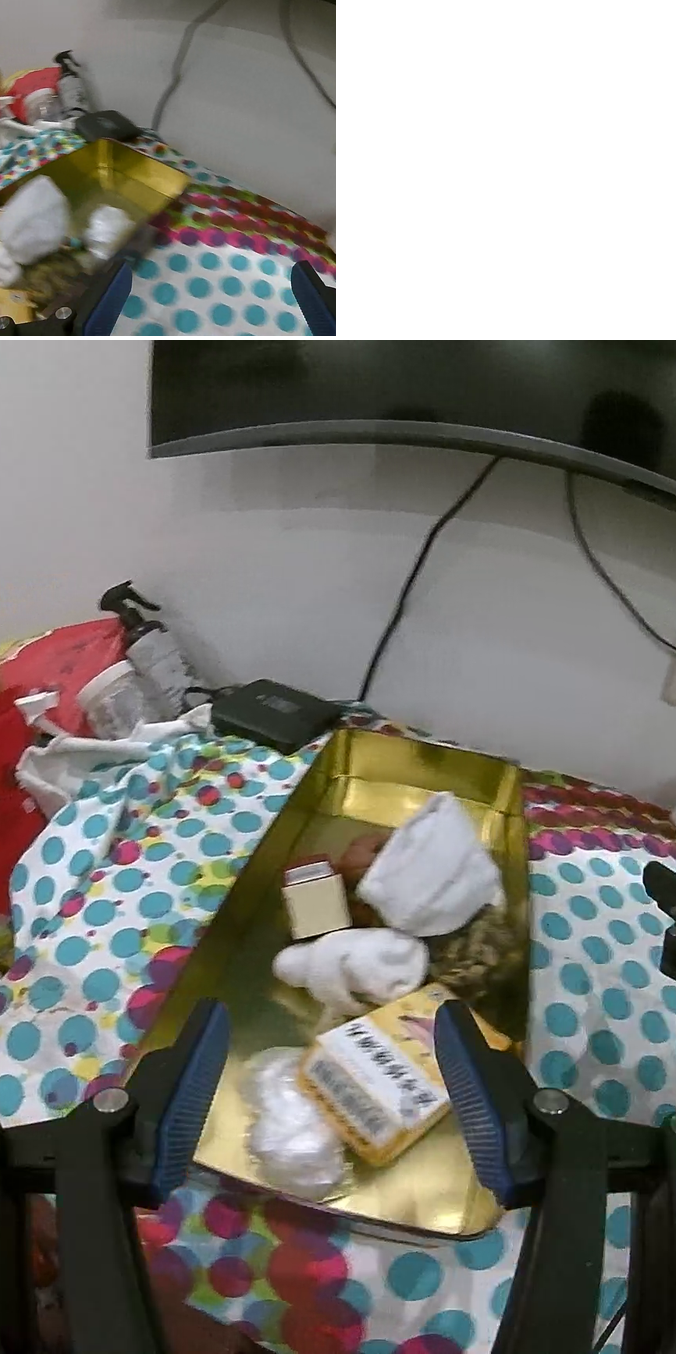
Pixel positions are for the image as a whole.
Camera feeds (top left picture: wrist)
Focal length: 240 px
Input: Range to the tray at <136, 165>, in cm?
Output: around 32.6cm
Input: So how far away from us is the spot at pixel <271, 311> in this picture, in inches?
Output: around 7.4in
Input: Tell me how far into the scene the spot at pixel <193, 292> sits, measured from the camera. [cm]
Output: around 20.5cm
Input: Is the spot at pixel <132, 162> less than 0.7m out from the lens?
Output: yes
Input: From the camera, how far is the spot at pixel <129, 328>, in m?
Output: around 0.167m
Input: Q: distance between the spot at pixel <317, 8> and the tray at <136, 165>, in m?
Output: around 0.334m
